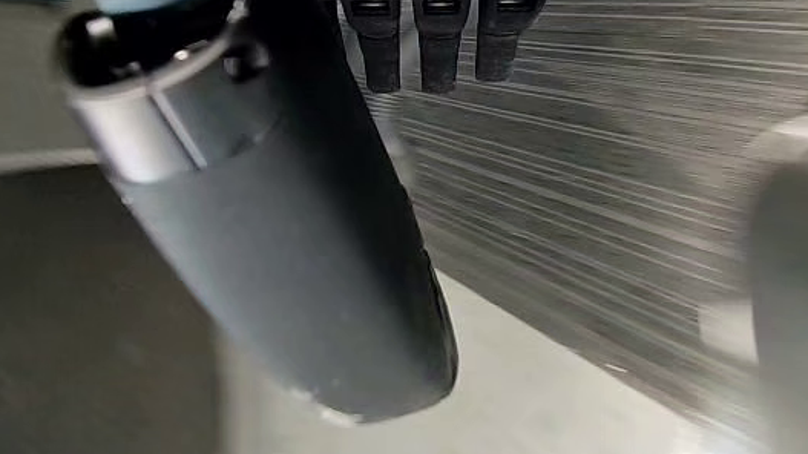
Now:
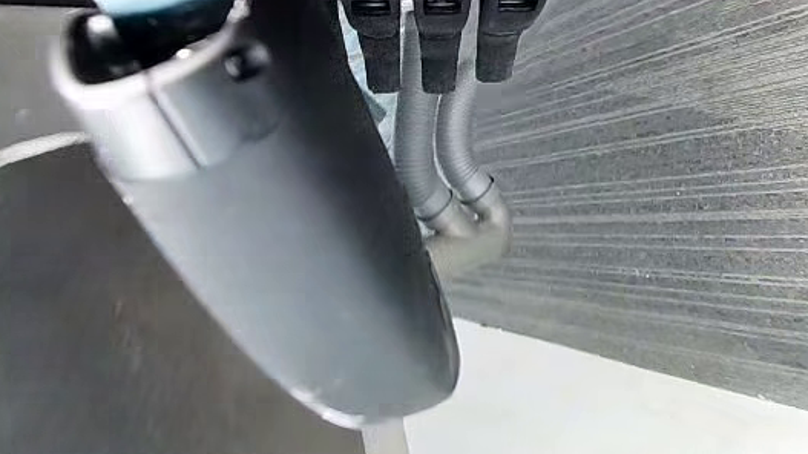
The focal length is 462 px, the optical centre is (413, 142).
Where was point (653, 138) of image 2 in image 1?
[566, 120]
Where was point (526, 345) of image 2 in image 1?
hidden
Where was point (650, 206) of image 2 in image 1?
[541, 174]
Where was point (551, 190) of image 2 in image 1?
[463, 132]
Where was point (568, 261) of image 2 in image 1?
[456, 195]
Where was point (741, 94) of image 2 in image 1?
[651, 110]
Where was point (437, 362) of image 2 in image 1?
on the gripper
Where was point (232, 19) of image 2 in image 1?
on the gripper
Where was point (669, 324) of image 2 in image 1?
[518, 269]
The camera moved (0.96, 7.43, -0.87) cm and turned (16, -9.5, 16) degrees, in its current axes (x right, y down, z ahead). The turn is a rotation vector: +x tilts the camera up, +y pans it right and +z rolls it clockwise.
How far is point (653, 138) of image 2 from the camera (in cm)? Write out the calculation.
In image 1: (566, 120)
Lens distortion: small
Corrected for the turn = (566, 120) rotated by (-16, 9.5, -16) degrees = (664, 196)
Shift in y = 196 - 138 = 58 px
Pixels from centre = 196 - 142 = 54 px
Depth = (focal length * move down - pixels from centre * move ahead) / shift = (462 * 7.43 - 54 * (-0.87)) / 58 = (3432.66 - (-46.98)) / 58 = 3479.64 / 58 = 60.0 cm
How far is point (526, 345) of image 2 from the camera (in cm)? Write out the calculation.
In image 1: hidden, so can't triangulate
Depth by eye: about 79.2 cm
